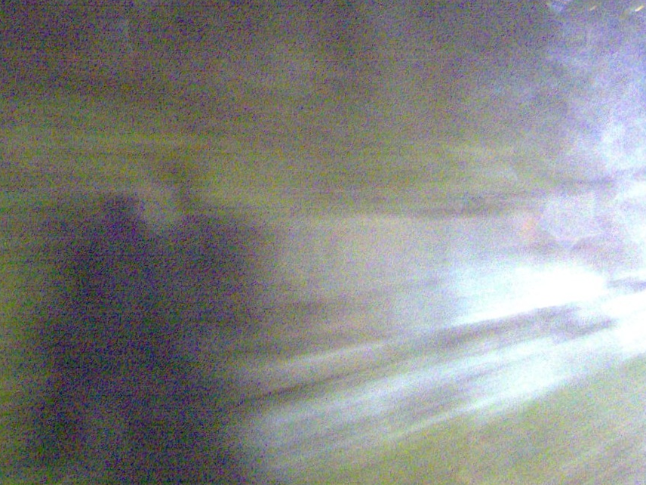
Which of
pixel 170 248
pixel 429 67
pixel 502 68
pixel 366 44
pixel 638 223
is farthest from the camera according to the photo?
pixel 502 68

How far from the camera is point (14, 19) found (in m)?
5.54

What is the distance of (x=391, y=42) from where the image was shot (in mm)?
8779

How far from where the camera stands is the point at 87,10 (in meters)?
5.88

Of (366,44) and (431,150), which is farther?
(366,44)

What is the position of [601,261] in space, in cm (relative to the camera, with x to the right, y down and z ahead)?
(181, 11, 527)

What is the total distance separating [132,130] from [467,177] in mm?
3549

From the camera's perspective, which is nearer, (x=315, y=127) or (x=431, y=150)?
(x=315, y=127)

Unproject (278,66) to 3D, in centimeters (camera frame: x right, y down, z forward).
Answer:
(-44, -169, 736)

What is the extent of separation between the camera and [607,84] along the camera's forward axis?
14348 mm

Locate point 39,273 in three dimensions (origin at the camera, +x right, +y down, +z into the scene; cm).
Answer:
(-164, 18, 419)

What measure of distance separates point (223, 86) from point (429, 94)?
10.1 feet

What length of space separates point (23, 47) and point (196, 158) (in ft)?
5.21

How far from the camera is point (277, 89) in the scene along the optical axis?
7196mm

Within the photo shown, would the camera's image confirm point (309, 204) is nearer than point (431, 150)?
Yes

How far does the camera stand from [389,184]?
6948 millimetres

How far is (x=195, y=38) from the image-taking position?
22.4 ft

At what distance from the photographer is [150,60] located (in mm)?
6263

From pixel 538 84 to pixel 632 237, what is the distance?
23.5 feet

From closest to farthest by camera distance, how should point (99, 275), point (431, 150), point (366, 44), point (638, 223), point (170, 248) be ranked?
1. point (170, 248)
2. point (99, 275)
3. point (638, 223)
4. point (431, 150)
5. point (366, 44)

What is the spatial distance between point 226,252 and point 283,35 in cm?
446

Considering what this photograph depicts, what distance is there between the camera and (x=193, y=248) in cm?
358

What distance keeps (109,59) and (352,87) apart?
2.87m
